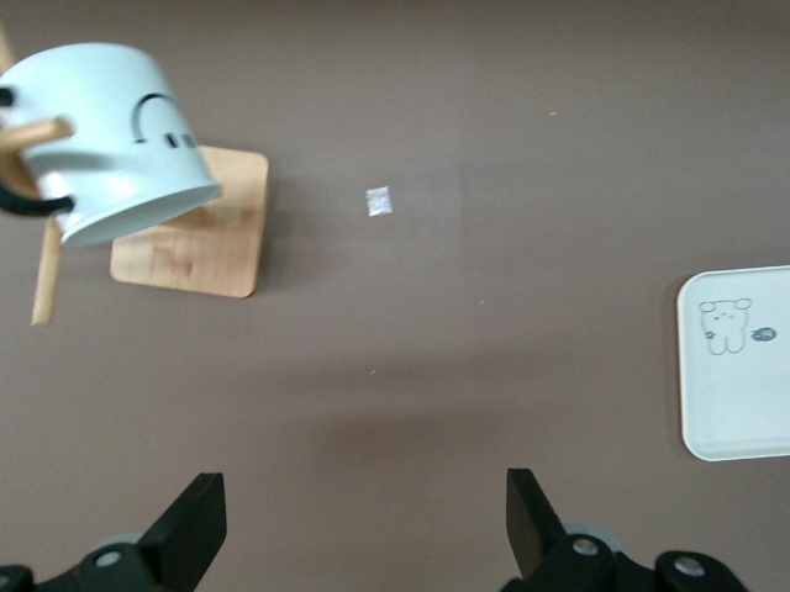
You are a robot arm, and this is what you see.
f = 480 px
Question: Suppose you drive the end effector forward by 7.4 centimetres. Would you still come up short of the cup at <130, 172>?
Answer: yes

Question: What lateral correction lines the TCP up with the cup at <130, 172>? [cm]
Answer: 13.7 left

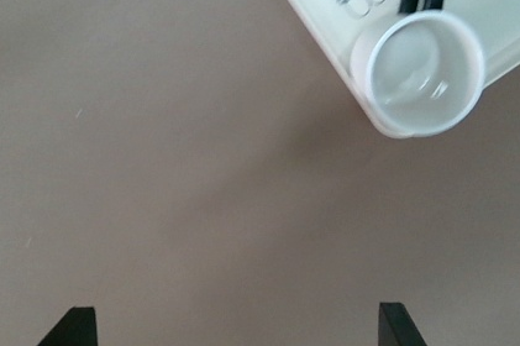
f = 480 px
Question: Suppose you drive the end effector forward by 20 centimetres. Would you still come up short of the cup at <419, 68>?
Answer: yes

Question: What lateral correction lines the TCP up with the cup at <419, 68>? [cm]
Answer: 15.1 right

